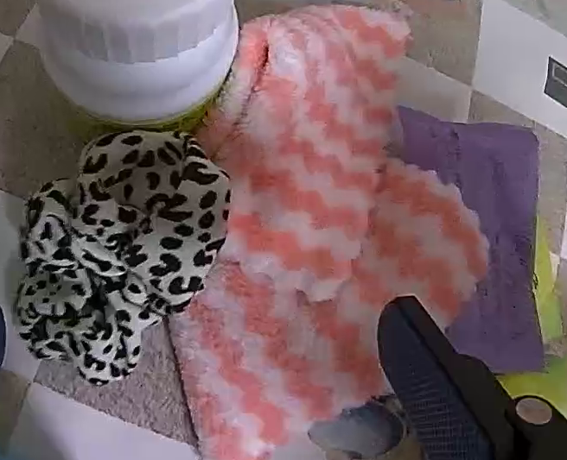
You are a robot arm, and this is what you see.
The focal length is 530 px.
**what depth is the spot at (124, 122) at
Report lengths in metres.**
0.139 metres

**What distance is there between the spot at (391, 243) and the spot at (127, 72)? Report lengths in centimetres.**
10.2 centimetres

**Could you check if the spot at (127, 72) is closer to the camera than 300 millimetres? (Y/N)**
Y

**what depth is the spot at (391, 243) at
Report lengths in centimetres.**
17.5 centimetres

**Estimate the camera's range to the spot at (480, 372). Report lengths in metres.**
0.092 metres

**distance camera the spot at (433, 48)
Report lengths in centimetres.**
23.4 centimetres

